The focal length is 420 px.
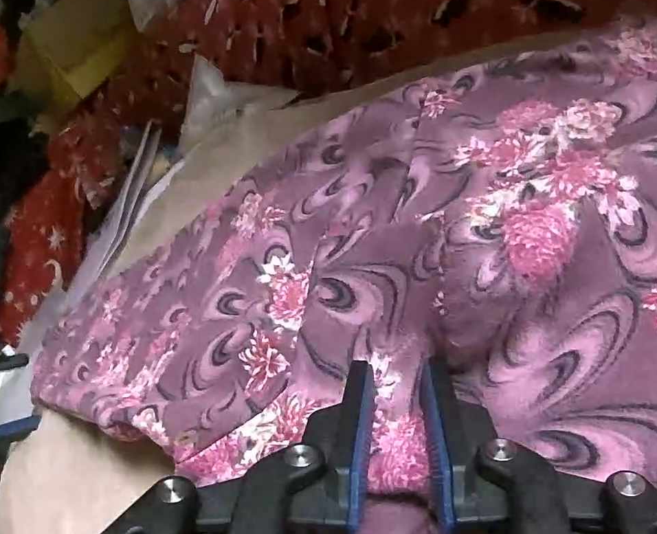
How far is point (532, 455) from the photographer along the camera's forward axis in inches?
2.68

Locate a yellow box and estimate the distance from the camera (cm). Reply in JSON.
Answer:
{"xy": [67, 47], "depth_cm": 60.9}

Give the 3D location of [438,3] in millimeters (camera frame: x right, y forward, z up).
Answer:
(87, 300, 225)

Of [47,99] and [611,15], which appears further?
[47,99]

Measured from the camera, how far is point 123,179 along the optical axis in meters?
0.661

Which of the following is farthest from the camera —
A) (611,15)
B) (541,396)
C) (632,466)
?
(611,15)

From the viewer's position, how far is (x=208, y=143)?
0.458 metres

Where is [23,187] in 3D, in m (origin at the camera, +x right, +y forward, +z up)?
(-0.580, 0.631, 0.140)

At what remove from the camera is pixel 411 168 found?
0.166m

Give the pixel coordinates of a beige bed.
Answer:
(60, 480)

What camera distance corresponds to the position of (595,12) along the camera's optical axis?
23.4 cm

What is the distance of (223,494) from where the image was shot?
2.86 inches

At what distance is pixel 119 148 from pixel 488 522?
818 mm

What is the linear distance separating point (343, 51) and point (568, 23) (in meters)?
0.221

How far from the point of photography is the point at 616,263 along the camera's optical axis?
3.61 inches

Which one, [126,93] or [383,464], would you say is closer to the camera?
[383,464]

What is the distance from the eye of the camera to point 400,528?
0.277ft

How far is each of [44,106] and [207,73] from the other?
476mm

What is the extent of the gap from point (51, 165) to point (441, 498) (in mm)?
865
